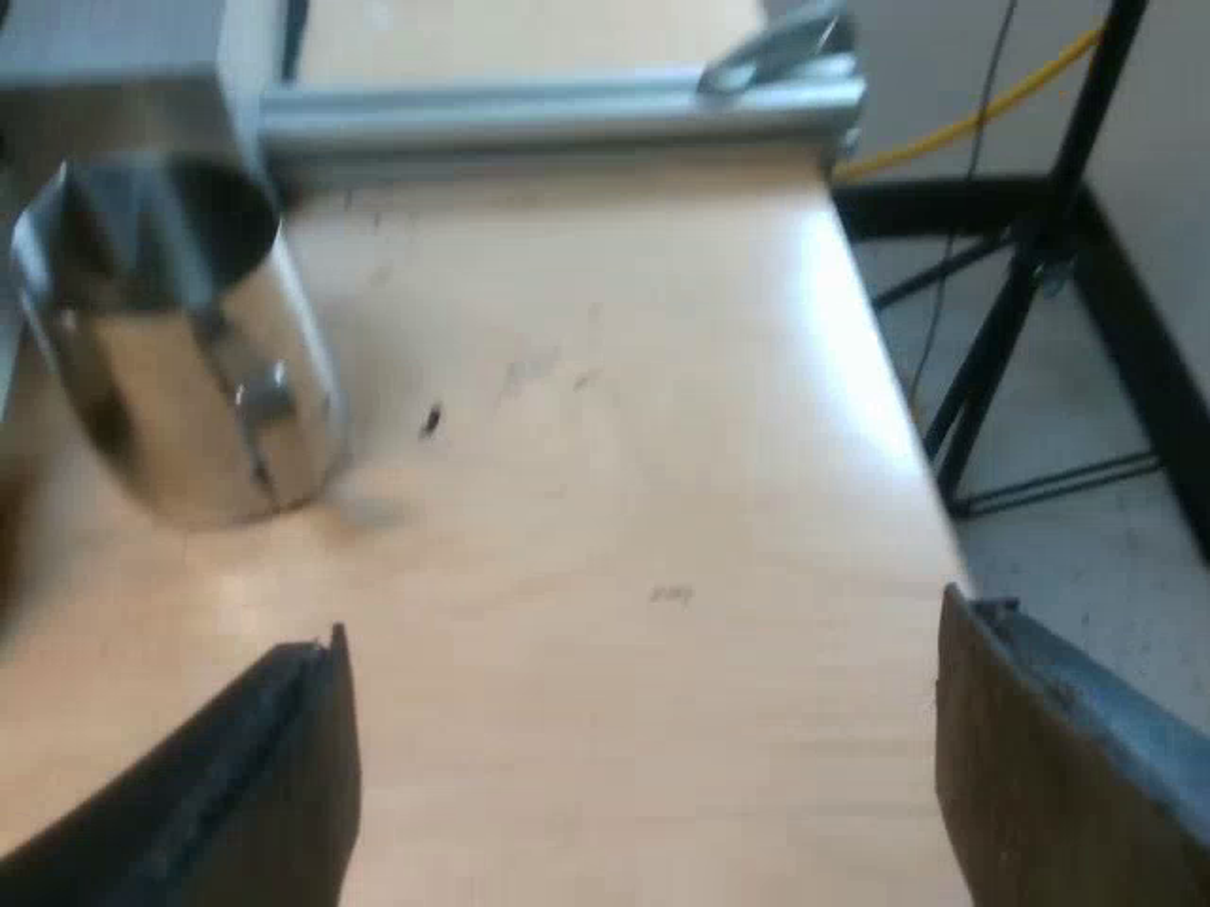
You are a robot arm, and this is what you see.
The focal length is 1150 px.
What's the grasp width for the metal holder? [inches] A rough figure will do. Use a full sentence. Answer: The real width of the metal holder is roughly 3 inches.
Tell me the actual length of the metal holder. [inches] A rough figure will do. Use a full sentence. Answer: The maximum extent of the metal holder is roughly 4 inches.
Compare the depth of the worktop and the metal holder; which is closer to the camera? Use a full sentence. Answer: Between the worktop and the metal holder, the one more in the foreground is the metal holder.
